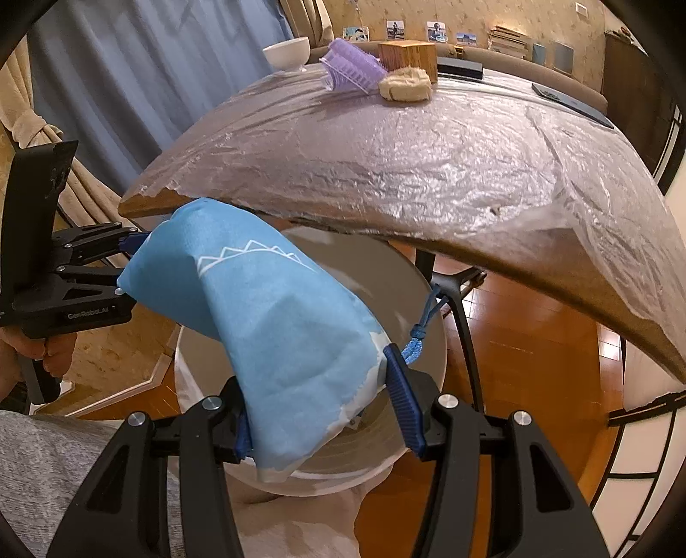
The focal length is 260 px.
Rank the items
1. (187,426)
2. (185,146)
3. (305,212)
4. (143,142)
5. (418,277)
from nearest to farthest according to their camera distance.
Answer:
(187,426)
(305,212)
(418,277)
(185,146)
(143,142)

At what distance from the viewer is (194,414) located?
6.7 cm

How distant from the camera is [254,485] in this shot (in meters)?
0.178

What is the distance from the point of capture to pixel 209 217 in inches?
4.00

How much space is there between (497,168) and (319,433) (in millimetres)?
189

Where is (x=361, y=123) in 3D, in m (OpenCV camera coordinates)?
(0.027, -0.148, 0.201)

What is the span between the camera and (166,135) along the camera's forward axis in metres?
0.727

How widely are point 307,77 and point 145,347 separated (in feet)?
3.943

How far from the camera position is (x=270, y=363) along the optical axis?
0.086m

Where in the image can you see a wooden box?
[410,56]

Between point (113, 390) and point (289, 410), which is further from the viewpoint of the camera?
point (113, 390)

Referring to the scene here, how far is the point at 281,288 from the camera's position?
3.72 inches

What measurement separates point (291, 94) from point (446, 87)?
0.677 feet

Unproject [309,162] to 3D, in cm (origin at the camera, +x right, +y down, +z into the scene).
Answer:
(-1.6, -9.7, 18.3)

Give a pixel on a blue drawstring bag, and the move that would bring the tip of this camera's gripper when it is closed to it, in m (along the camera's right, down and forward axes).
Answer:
[275,326], offset (-0.020, -0.024, -0.040)

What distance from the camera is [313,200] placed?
160 mm

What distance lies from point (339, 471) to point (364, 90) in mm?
381

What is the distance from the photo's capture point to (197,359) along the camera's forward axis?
0.851ft
